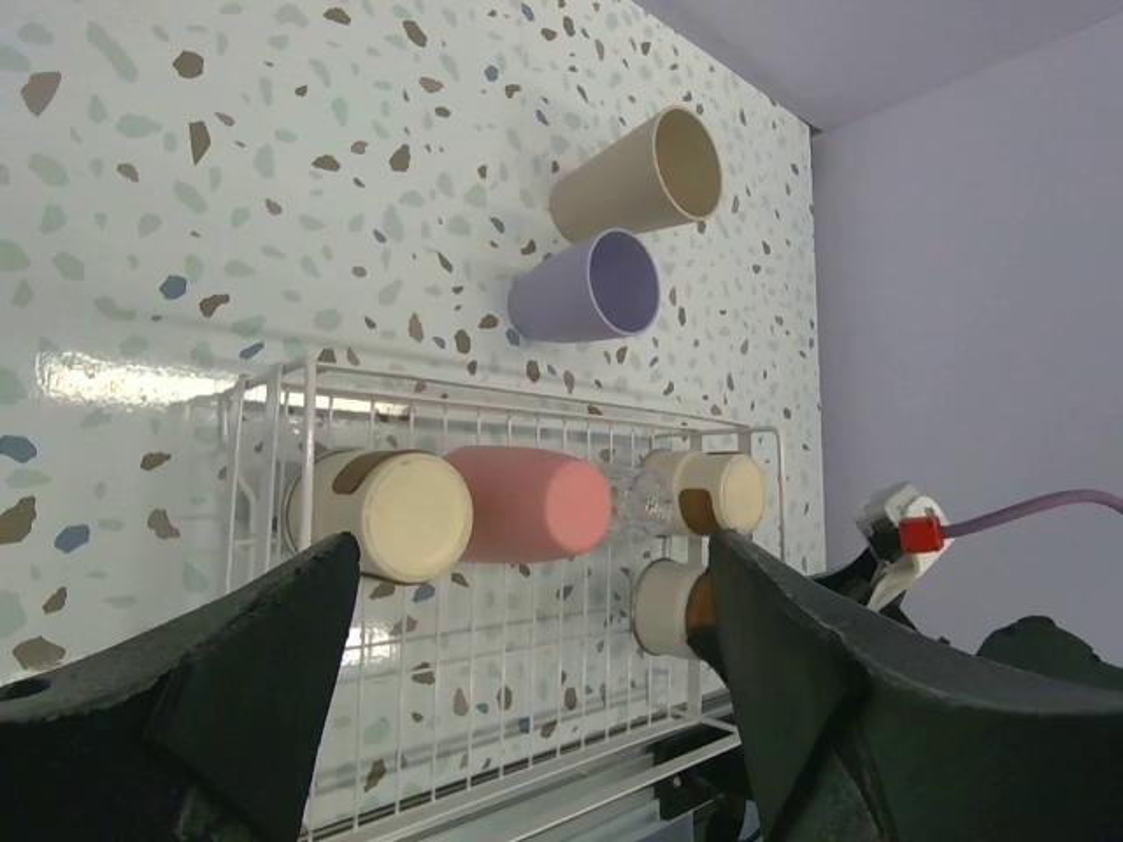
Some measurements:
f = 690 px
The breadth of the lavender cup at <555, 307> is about 67 mm.
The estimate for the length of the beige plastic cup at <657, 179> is 141 mm.
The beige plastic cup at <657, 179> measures 74 mm across.
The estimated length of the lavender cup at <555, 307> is 117 mm.
